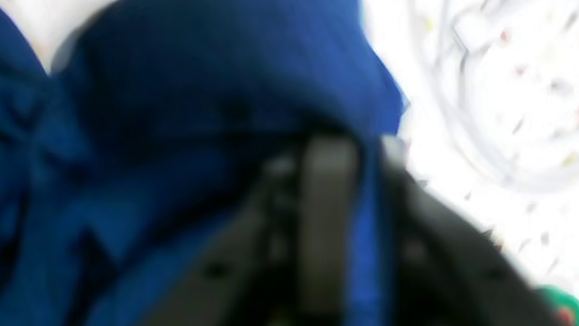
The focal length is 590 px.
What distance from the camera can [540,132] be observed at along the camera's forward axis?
310 millimetres

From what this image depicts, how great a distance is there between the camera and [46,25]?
0.702ft

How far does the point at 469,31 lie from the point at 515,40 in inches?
1.15

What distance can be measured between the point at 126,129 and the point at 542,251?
0.830 feet

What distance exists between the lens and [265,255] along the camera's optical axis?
0.287ft

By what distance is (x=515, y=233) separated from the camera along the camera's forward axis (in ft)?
1.059

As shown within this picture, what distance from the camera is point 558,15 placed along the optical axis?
0.295 m

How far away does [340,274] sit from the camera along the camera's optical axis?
0.300 ft

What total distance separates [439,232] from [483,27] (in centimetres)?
21.8

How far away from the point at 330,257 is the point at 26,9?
0.546ft

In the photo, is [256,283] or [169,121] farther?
[169,121]

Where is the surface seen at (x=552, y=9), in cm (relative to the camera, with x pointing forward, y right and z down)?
(29.3, 13.4, -7.7)

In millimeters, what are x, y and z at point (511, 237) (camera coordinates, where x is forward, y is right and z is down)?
(322, 127, 43)

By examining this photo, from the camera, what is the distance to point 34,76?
206 millimetres

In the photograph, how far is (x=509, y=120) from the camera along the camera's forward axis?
30.0 cm

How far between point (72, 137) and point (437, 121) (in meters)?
0.165

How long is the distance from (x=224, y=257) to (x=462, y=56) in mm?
223

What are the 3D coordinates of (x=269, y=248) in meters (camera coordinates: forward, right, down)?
(0.089, -0.003, 0.013)

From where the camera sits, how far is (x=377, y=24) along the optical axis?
0.260 m
